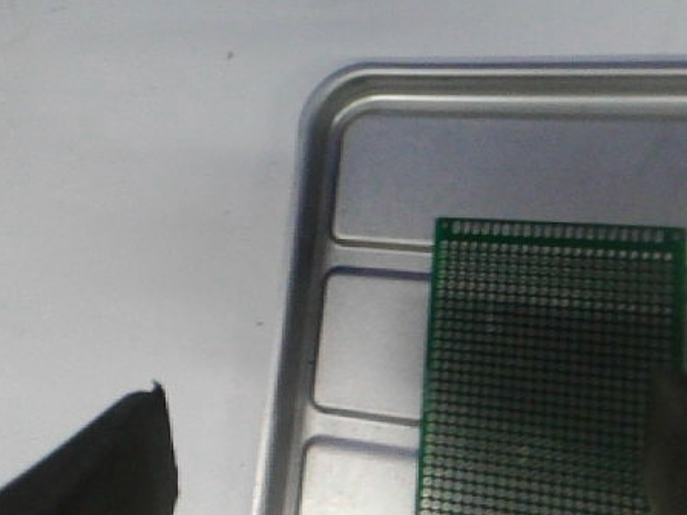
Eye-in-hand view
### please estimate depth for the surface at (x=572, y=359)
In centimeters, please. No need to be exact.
The depth is 18 cm.

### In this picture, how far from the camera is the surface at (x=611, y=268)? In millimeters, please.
Around 178 mm.

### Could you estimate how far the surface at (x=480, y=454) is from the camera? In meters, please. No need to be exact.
0.18 m, roughly.

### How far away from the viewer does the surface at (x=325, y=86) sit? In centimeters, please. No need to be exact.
Roughly 20 cm from the viewpoint.

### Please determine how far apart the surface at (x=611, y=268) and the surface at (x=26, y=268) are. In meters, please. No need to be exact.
About 0.17 m, straight-line.

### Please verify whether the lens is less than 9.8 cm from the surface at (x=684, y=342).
no

